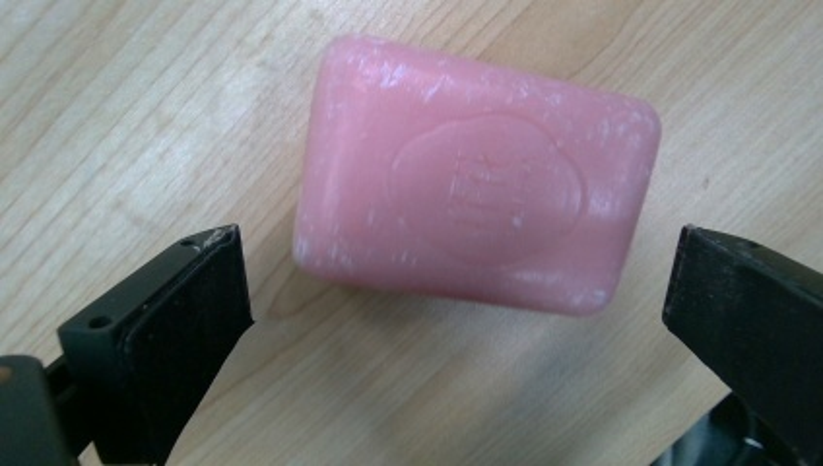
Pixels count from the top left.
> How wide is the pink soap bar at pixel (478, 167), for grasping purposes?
About 46 millimeters.
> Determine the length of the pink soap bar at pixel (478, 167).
About 70 millimeters.
